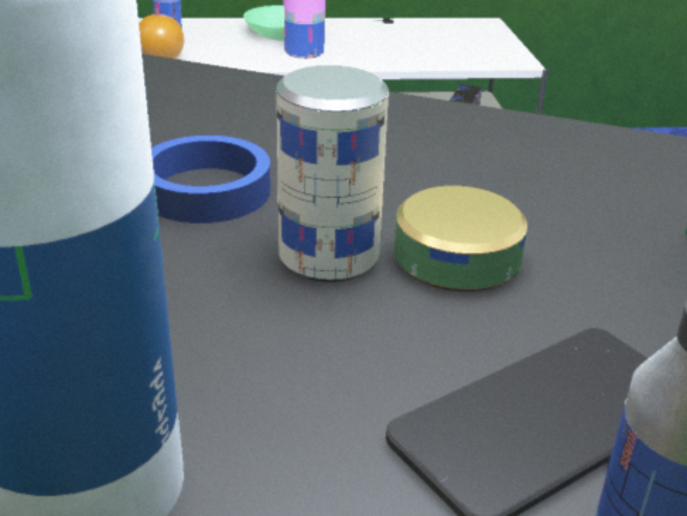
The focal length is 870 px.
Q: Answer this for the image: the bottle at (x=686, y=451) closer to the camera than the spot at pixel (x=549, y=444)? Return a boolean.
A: true
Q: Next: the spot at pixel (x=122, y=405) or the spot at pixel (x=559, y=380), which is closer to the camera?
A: spot at pixel (x=122, y=405)
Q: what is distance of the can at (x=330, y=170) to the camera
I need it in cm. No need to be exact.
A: 50
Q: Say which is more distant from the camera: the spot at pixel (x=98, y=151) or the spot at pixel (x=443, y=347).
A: spot at pixel (x=443, y=347)
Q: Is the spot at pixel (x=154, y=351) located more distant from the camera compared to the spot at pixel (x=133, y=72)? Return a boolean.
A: true
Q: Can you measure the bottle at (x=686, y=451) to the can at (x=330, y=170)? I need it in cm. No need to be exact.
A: 26
